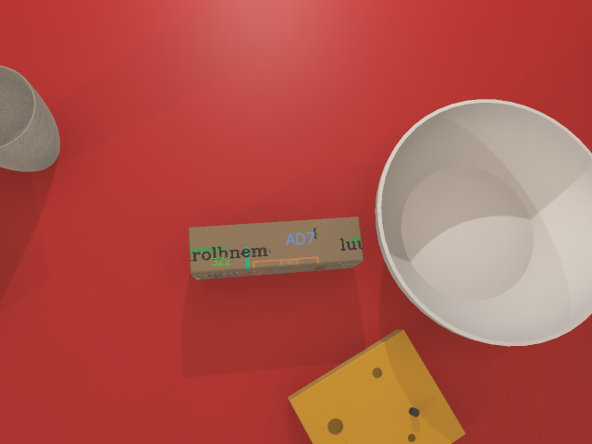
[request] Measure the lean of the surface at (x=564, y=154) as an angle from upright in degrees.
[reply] 18 deg
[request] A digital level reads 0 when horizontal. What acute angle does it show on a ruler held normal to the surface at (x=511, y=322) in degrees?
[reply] 34 deg
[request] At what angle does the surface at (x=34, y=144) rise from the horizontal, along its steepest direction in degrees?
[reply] 87 deg
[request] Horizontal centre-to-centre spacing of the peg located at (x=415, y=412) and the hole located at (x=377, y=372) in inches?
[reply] 1.4 inches
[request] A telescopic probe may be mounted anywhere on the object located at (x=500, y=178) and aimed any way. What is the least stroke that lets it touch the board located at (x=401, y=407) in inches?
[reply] 0.9 inches
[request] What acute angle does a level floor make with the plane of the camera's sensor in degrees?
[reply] 14 deg
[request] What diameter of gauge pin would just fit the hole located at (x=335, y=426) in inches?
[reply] 0.4 inches
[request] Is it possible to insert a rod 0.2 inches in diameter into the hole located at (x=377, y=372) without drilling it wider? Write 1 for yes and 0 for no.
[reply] 1
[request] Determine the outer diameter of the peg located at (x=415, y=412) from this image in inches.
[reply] 0.2 inches
